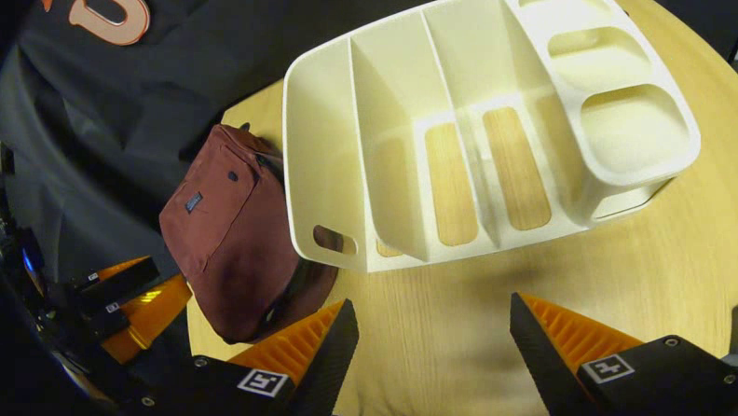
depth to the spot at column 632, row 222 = 9.1 inches.
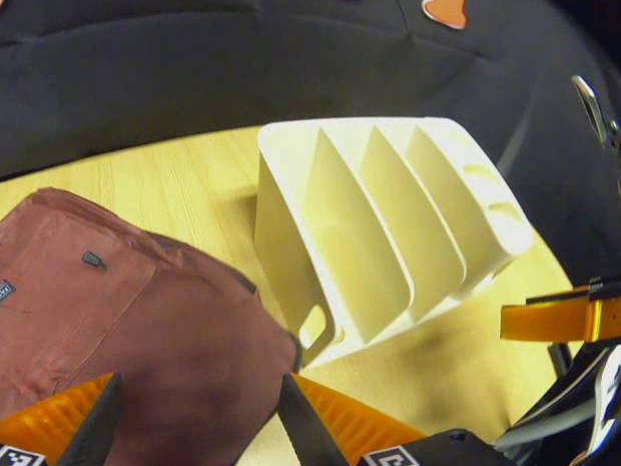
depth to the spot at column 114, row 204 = 17.5 inches.
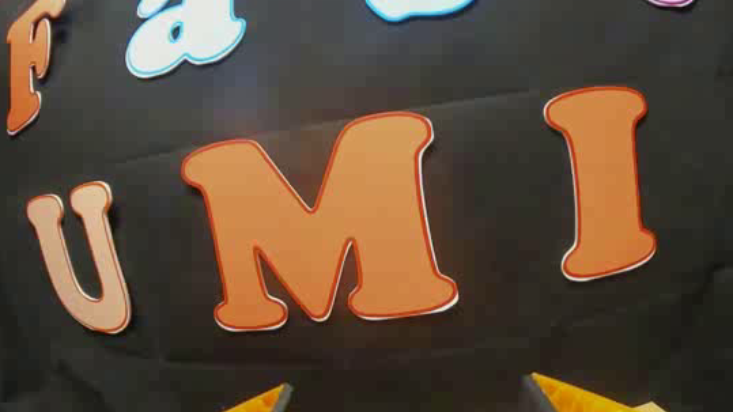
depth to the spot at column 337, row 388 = 24.5 inches.
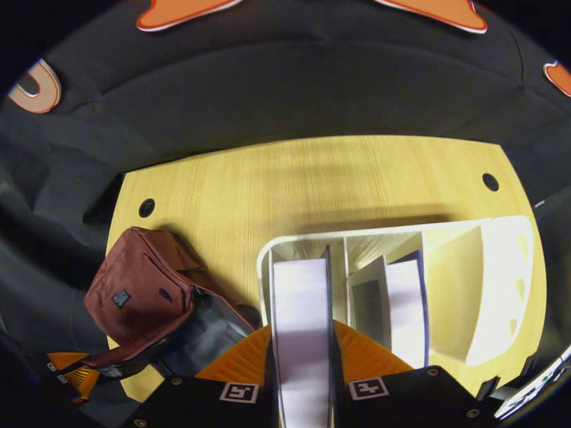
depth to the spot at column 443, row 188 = 15.4 inches.
